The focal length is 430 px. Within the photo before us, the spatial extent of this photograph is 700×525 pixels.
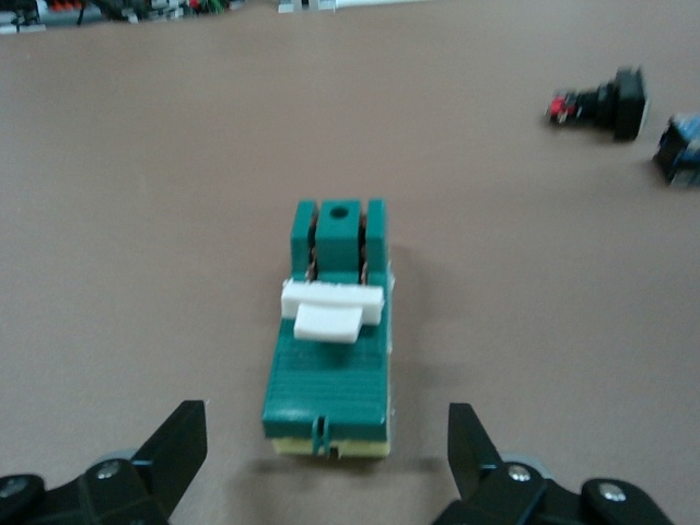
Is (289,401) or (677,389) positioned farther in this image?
(677,389)

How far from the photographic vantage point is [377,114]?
1.183 feet

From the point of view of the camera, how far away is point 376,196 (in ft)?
0.913

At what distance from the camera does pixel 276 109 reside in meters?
0.381

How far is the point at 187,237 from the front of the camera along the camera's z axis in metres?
0.262

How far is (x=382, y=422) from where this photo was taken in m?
0.140

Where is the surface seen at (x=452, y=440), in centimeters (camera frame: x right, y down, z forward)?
(3.4, 5.9, 14.5)

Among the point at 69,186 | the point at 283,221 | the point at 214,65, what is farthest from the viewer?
the point at 214,65

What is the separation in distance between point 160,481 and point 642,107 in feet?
1.131

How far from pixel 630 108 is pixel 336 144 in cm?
20.8

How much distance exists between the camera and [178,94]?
42.2cm

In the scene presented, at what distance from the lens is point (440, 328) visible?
201mm

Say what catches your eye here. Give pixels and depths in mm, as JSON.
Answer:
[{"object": "white lever", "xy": [331, 311], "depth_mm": 156}]

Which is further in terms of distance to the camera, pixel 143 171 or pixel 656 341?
pixel 143 171

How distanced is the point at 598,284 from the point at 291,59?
0.401 m

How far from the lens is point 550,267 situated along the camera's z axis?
0.732ft

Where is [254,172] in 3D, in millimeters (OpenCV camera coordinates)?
(-72, -69, 309)

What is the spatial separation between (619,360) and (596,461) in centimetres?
4.9
